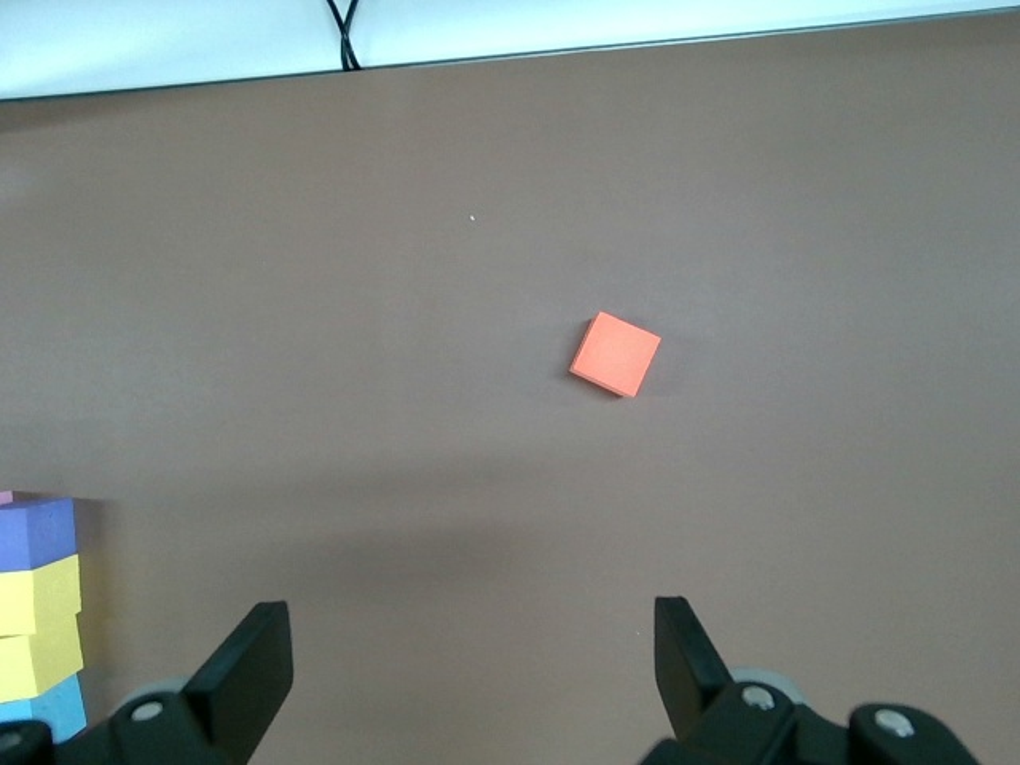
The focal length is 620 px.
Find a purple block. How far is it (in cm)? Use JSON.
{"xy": [37, 529], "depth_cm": 60.5}
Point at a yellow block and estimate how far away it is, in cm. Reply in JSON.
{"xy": [43, 593], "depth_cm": 60.2}
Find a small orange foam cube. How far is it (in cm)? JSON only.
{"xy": [617, 349], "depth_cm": 56.6}
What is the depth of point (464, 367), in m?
0.629
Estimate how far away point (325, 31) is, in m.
0.629
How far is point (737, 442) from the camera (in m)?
0.618
